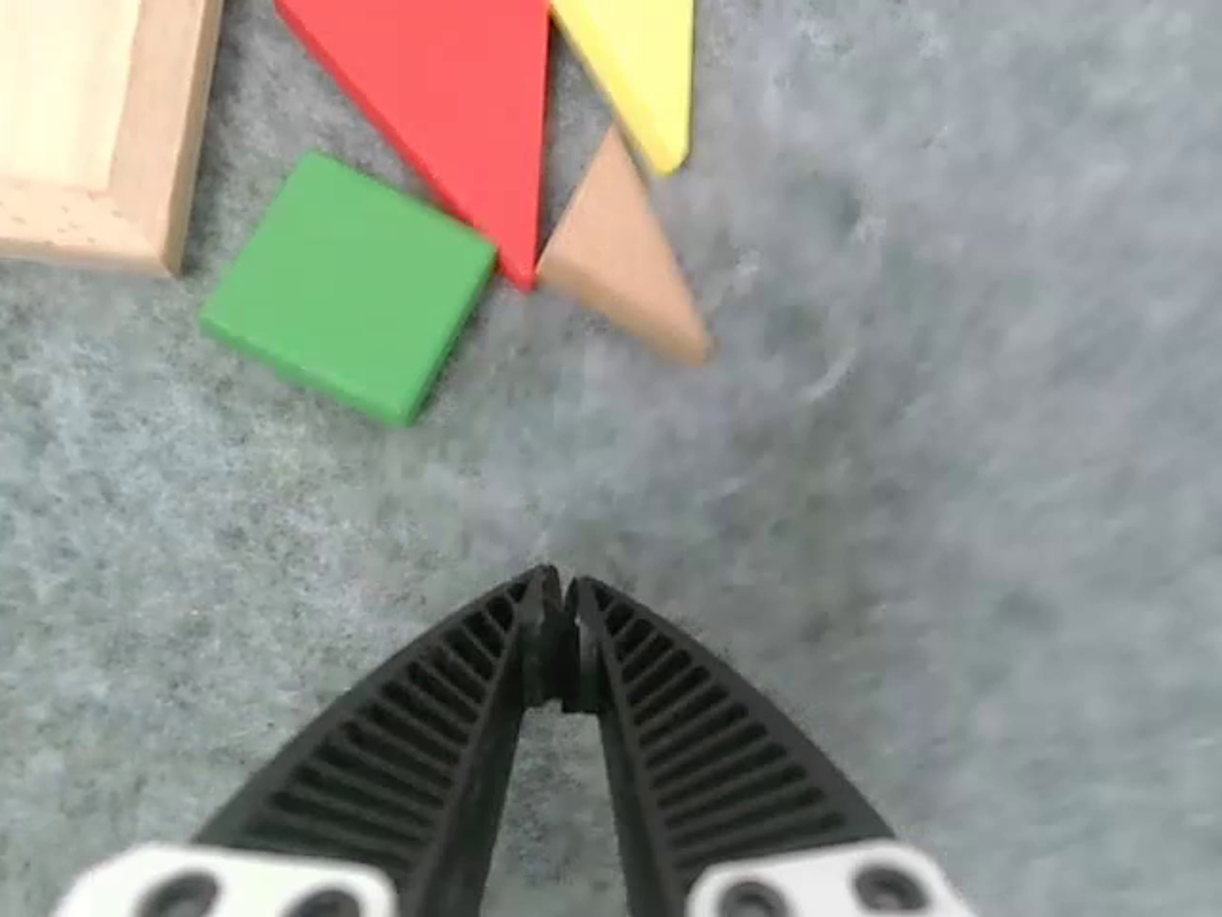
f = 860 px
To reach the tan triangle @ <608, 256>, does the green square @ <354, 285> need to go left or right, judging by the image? right
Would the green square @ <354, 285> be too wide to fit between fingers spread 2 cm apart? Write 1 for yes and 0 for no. 1
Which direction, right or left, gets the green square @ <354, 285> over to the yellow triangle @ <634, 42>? right
